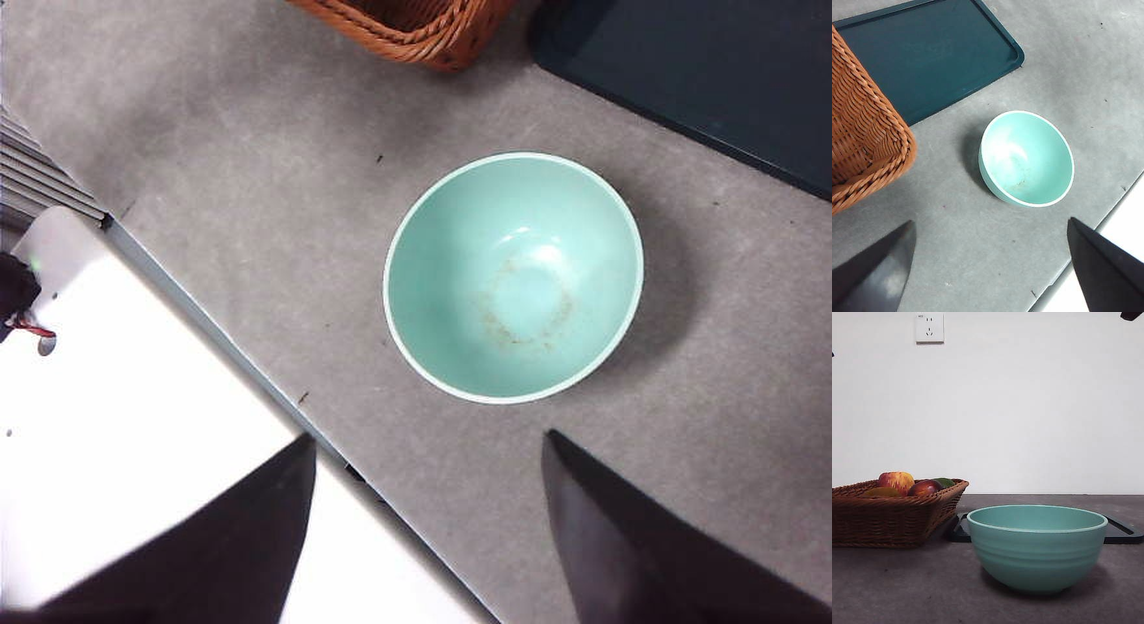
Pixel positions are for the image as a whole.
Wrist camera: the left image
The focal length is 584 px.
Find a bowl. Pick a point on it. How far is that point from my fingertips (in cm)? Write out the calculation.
Where the fingertips would meet: pixel (431, 450), depth ≈ 12.3 cm
Bowl: pixel (514, 275), depth ≈ 32.3 cm
Forward = object depth − fingertip depth = 32.3 − 12.3 = 20.0 cm
Right of the fingertips ≈ 4.7 cm
Down from the fingertips ≈ -4.9 cm
Distance = √(forward² + right² + down²) = √(20.0² + 4.7² + (-4.9)²) = 21.1 cm
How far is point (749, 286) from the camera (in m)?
0.279
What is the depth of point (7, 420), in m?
0.432
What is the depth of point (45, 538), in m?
0.392
